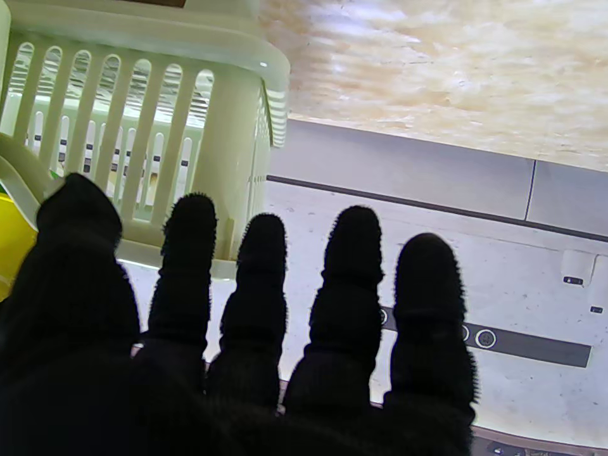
### How far does the camera sit from the rack at 220,145 in cm? Roughly is fine.
21 cm.

### How much distance separates the camera from the spot at 290,144 in cm? Roughly is fine.
56 cm.

### Is the separation between the spot at 303,25 and the camera under 20 cm?
No.

### What's the length of the vector from the rack at 220,145 to the spot at 520,375 in cm? Roughly is fine.
61 cm.

### In this picture, how far from the camera is the spot at 159,235 in cm? Roughly is fine.
20 cm.

### Find the distance between the spot at 124,239 and the spot at 290,144. Report lengths in cm. Roughly is fine.
40 cm.

### Check: the spot at 124,239 nearer than 10 cm to camera?
No.

